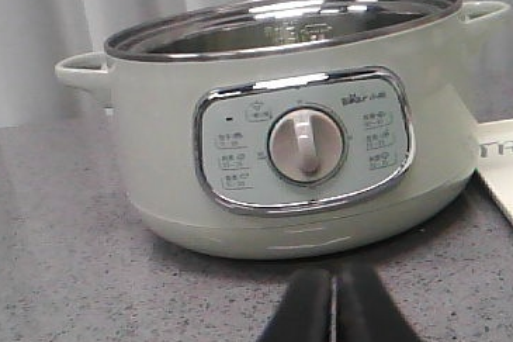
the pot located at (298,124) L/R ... Left
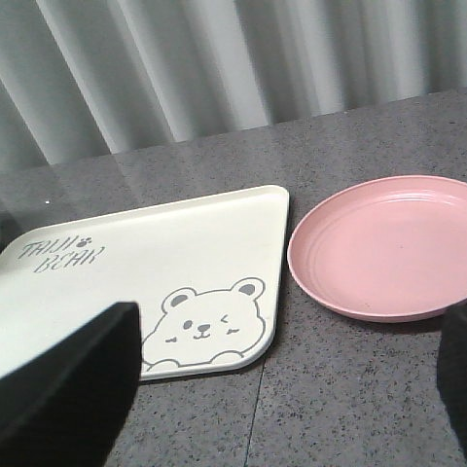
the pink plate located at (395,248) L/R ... Right
